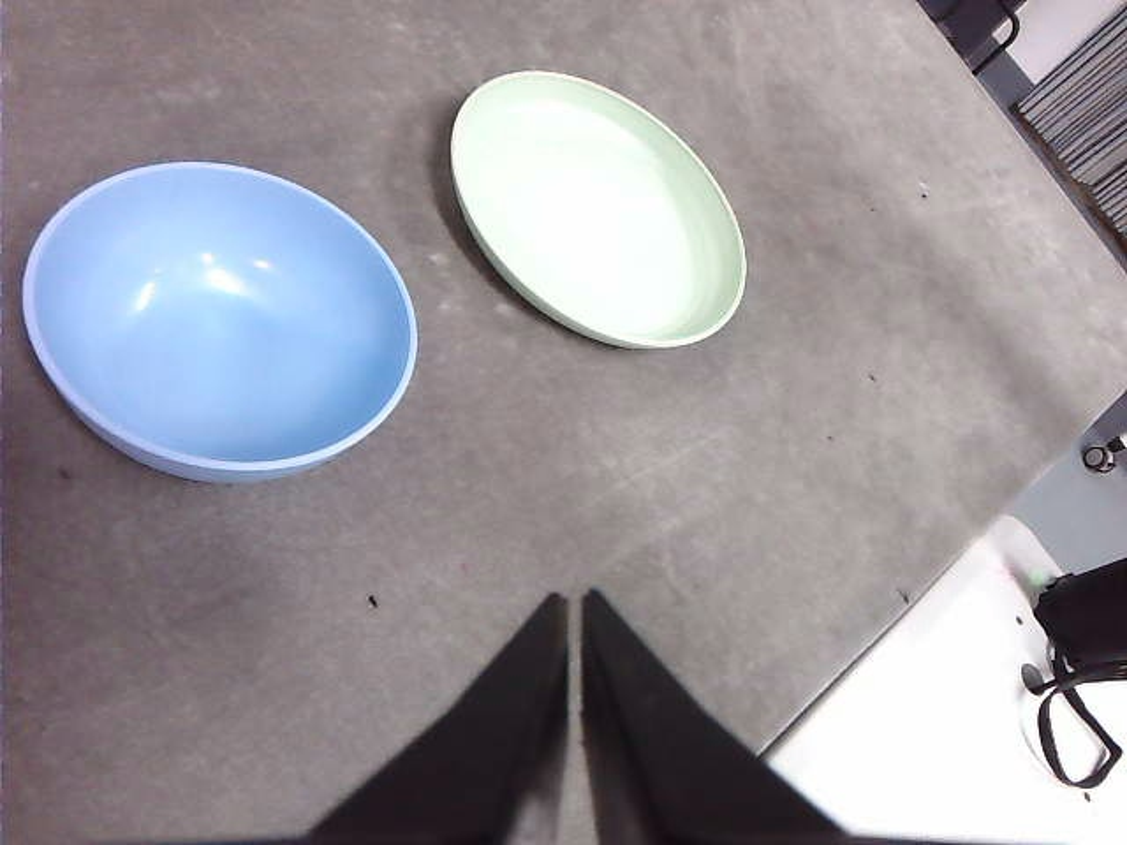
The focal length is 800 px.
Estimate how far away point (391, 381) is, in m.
0.324
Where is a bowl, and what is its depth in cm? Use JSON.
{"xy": [217, 317], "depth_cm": 34.1}
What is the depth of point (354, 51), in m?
0.470
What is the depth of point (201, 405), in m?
0.323
